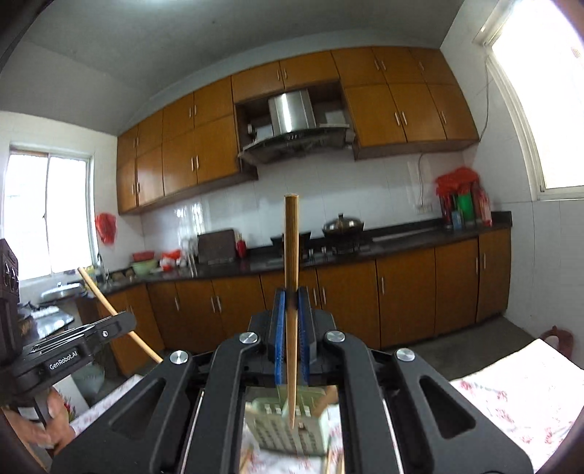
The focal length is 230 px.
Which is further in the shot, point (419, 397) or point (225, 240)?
point (225, 240)

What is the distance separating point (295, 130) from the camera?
145.8 cm

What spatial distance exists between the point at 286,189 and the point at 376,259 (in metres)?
1.05

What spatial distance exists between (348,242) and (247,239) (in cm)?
96.0

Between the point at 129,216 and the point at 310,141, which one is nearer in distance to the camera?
the point at 310,141

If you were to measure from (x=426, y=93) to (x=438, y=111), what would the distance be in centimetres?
18.5

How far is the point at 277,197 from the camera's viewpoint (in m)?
2.02

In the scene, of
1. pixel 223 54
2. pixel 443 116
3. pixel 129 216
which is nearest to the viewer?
pixel 443 116

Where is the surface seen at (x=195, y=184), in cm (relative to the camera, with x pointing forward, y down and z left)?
(175.8, -44.7, 82.0)

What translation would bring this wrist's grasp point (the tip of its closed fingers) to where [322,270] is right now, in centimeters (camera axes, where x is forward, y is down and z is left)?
(127.0, 17.7, -19.2)

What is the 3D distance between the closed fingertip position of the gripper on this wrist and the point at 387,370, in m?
0.07

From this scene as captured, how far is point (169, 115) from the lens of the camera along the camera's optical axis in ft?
5.82

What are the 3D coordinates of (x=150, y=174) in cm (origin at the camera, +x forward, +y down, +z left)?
(185.3, -62.1, 139.1)

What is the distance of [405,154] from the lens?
5.732 feet

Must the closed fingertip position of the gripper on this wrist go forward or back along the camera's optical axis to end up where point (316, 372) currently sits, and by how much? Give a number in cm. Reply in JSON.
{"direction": "back", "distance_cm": 6.5}

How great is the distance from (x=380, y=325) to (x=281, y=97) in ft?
6.20

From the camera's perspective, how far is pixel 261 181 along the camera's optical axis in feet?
6.69

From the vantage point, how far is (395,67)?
4.418ft

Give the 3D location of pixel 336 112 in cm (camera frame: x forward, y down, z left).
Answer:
(184.4, -115.5, -41.6)

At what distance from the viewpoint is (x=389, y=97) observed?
139.7cm

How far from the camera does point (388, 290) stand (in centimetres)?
132.6

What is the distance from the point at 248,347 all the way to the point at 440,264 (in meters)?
1.54

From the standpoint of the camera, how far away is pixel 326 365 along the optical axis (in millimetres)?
68

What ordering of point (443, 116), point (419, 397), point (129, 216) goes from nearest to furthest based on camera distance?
point (419, 397), point (443, 116), point (129, 216)

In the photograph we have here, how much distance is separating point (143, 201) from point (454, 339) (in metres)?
2.99

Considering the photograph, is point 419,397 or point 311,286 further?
point 311,286

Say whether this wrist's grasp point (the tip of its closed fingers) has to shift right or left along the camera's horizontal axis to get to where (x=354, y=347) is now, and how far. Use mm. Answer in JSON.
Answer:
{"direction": "right", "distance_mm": 21}
